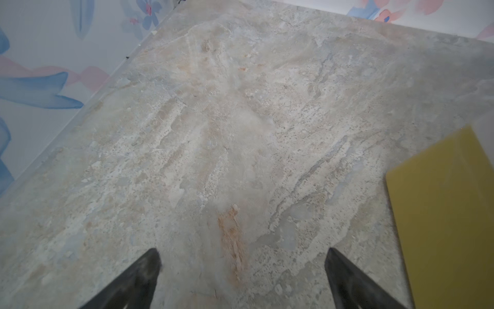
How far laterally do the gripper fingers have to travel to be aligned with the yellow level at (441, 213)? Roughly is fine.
138mm to the right
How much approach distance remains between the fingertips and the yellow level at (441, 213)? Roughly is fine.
28mm
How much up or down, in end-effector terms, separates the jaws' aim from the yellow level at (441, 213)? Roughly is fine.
1mm up
